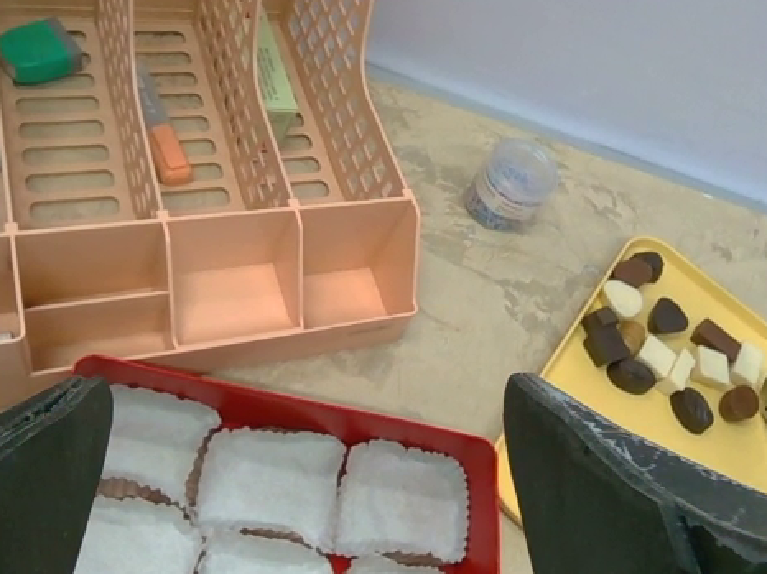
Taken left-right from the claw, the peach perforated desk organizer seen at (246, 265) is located 55 mm to the left.
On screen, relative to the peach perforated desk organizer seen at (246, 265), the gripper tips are lower.
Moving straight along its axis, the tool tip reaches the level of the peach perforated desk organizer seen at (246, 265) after 240 mm.
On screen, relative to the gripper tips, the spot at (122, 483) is lower.
